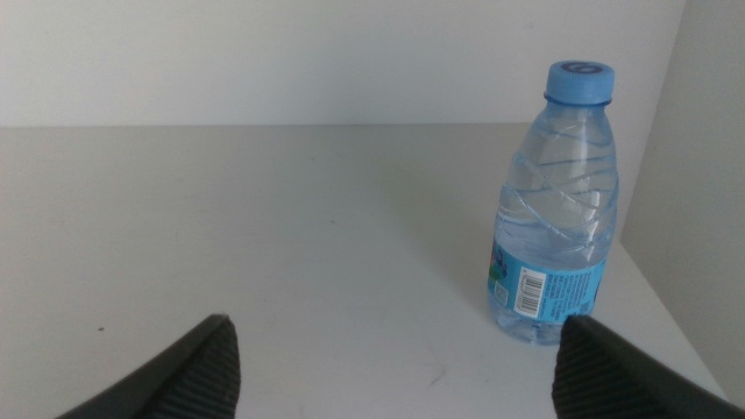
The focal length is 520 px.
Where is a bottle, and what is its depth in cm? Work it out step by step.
Location: (554, 225)
Edge pixels: (532, 342), (585, 61)
Size in the image = sqrt((585 - 532)**2 + (342 - 61)**2) = 286 px
Real size ~ 16.3 cm
Distance = focal length * real size / size in the image = 520 * 16.3 / 286 = 29.6 cm
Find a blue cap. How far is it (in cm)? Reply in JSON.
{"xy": [580, 79], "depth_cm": 24.6}
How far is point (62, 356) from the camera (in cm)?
31.9
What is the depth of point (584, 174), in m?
0.263
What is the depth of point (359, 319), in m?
0.346
